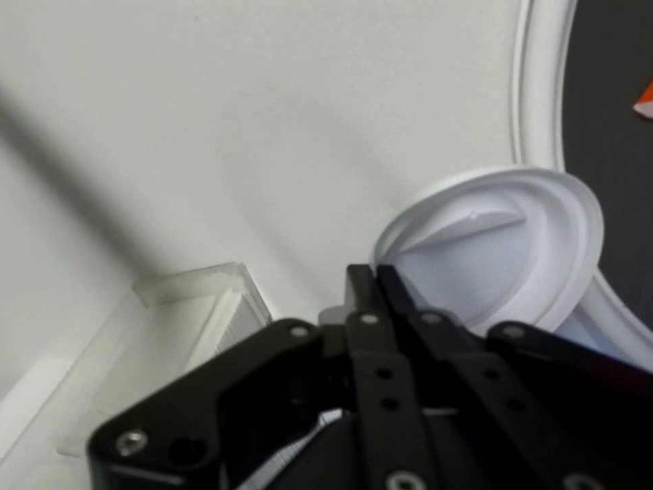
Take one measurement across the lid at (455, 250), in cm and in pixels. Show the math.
True size ≈ 8.6 cm
Opposite edges: (373, 253), (600, 247)
Size in the image = √((600 − 373)² + (253 − 247)²) = 227 px
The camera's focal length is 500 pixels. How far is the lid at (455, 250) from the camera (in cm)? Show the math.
Depth = focal length × true size / size in the image = 500 × 8.6 / 227 = 18.9 cm
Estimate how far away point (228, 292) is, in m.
0.335
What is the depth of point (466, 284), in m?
0.200
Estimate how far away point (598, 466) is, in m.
0.073
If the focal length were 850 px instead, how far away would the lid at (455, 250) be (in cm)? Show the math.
Depth = focal length × true size / size in the image = 850 × 8.6 / 227 = 32.2 cm
